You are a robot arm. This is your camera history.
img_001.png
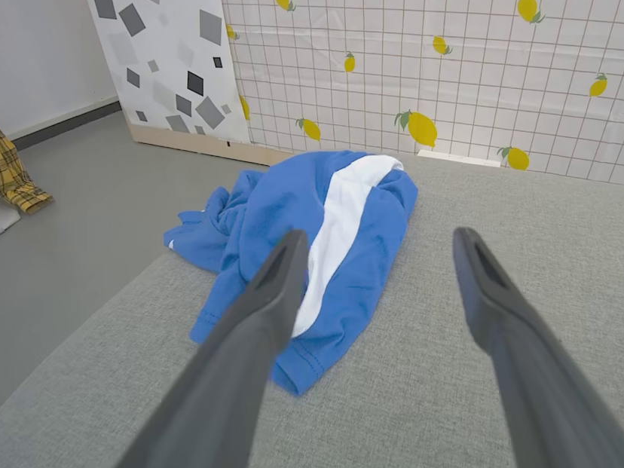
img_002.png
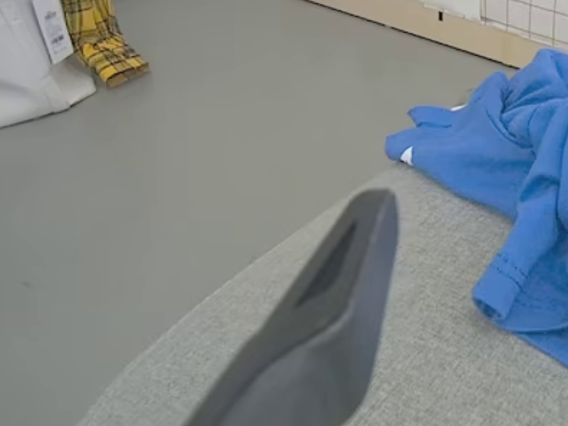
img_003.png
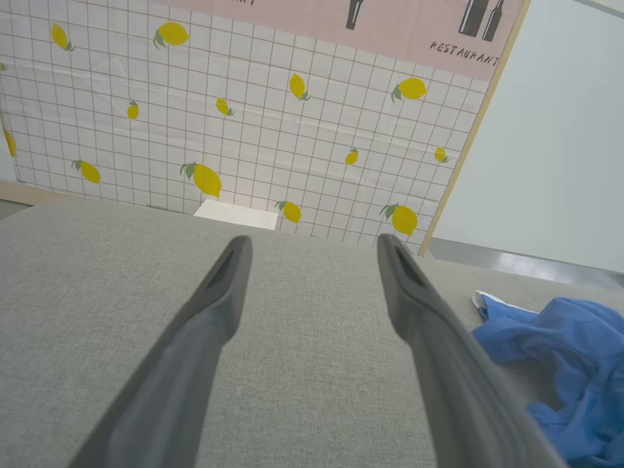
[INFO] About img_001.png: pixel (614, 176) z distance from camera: 77 cm
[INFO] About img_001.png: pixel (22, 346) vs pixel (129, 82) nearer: pixel (22, 346)
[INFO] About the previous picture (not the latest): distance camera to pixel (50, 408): 84 cm
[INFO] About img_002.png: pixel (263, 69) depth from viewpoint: 139 cm
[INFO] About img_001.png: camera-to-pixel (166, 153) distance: 145 cm
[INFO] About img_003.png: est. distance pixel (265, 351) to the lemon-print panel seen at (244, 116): 70 cm
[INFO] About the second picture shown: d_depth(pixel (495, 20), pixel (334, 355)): 113 cm
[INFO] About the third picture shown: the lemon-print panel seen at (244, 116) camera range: 81 cm
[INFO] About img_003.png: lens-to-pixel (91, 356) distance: 22 cm
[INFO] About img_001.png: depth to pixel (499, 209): 36 cm
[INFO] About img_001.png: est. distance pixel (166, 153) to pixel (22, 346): 84 cm
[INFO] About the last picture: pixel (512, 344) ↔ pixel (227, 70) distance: 79 cm
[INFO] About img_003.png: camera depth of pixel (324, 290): 33 cm
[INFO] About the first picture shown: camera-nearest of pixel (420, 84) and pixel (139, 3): pixel (420, 84)
